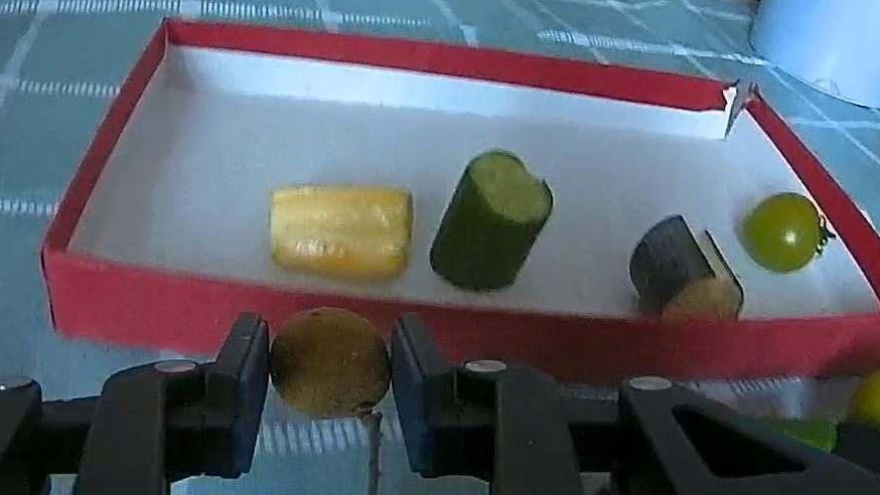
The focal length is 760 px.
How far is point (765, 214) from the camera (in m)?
0.28
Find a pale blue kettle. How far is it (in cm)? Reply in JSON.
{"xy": [842, 14], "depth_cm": 49.7}
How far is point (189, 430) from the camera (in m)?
0.10
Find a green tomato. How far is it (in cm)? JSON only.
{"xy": [780, 232], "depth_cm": 27.6}
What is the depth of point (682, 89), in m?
0.38
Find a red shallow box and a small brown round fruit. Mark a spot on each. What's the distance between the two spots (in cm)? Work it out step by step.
Red shallow box: at (176, 128), depth ≈ 33.2 cm
Small brown round fruit: at (327, 354), depth ≈ 13.7 cm
Gap in the image plane ≈ 8.3 cm
Depth gap = 33.2 - 13.7 = 19.5 cm
Distance = sqrt(gap in the image plane^2 + depth gap^2) = sqrt(8.3^2 + 19.5^2) = 21.2 cm
